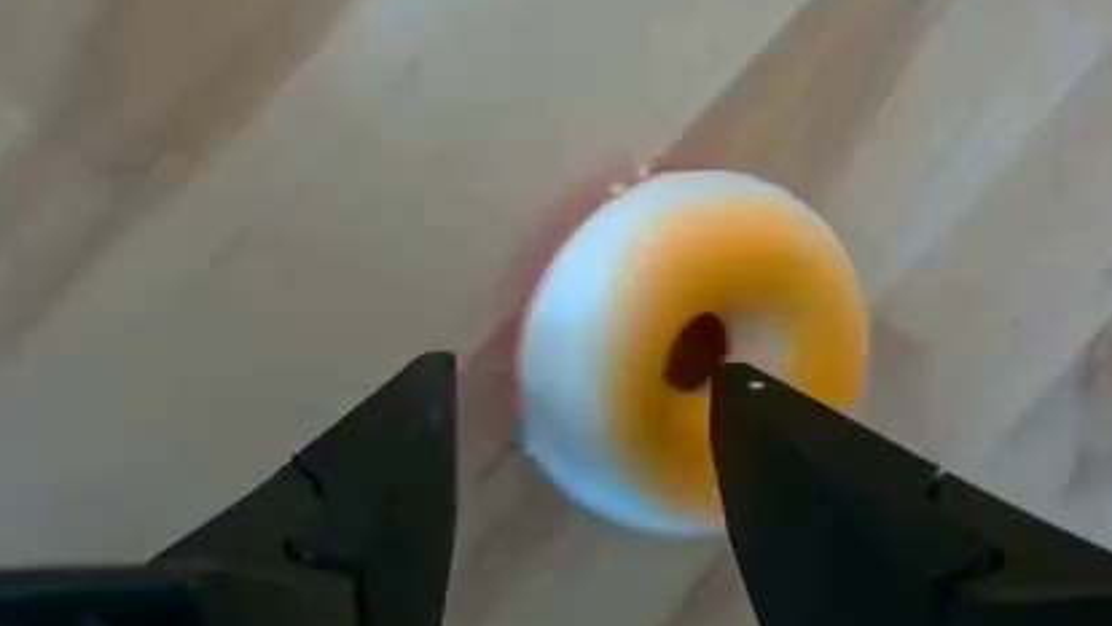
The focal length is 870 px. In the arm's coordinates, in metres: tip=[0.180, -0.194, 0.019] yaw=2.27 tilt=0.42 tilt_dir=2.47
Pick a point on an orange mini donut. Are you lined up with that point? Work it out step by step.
Orange mini donut: at (699, 278)
Where the gripper would land: (533, 344)
Error right in the picture ≈ 0.021 m
Error up in the picture ≈ 0.010 m
Picture right, in the arm's axes = (cos(yaw), sin(yaw)) = (cos(2.27), sin(2.27)) = (-0.644, 0.765)
Picture up, in the arm's axes = (-sin(yaw), cos(yaw)) = (-0.765, -0.644)
Move = error right · picture right + error up · picture up = 0.021 · (-0.644, 0.765) + 0.010 · (-0.765, -0.644) = (-0.021, 0.010) m
Goal = tip + move = (0.180, -0.194) + (-0.021, 0.010) = (0.159, -0.184) m
Distance to move = √((-0.021)² + 0.010²) = 0.023 m
Lined up (within 0.02 m)? 0.023 ≥ 0.02, so no
